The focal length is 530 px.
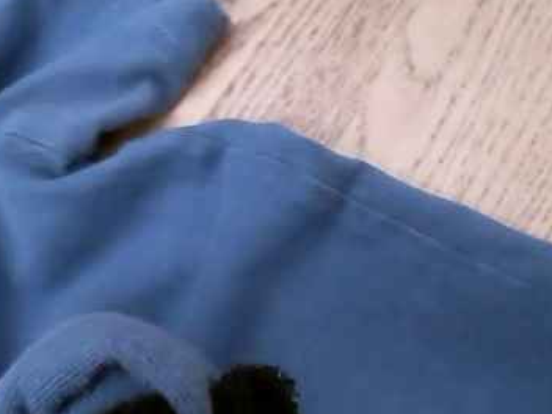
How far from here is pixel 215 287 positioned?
14.8cm

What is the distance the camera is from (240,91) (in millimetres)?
166

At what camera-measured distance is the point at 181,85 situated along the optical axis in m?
0.164

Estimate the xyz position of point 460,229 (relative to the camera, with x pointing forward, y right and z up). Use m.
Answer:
(0.145, 0.045, -0.006)

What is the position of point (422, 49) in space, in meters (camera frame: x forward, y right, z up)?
(0.158, 0.039, 0.043)

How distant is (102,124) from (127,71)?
18 millimetres

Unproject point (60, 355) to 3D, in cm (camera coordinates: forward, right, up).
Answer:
(9.8, -4.1, -2.9)

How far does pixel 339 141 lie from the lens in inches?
6.20

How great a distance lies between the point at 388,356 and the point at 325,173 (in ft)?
0.161

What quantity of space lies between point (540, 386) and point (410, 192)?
53 mm

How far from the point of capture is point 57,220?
0.496 feet

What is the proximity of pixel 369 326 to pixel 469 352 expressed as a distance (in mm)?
23

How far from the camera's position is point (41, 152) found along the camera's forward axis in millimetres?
150

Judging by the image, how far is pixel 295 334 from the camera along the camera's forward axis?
147mm

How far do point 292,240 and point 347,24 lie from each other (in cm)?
6.6

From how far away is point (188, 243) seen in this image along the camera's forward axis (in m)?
0.152

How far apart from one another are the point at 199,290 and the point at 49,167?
0.059 metres

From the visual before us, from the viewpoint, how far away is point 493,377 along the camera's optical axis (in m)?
0.139
